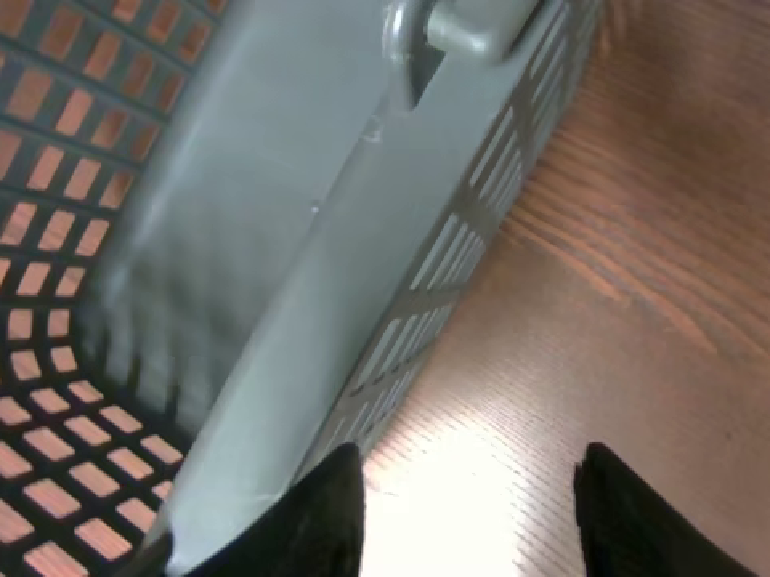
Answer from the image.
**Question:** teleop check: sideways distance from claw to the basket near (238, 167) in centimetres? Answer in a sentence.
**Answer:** The left-right offset of the basket with respect to the end effector is 15.3 cm to the left.

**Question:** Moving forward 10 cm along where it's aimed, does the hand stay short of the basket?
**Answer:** yes

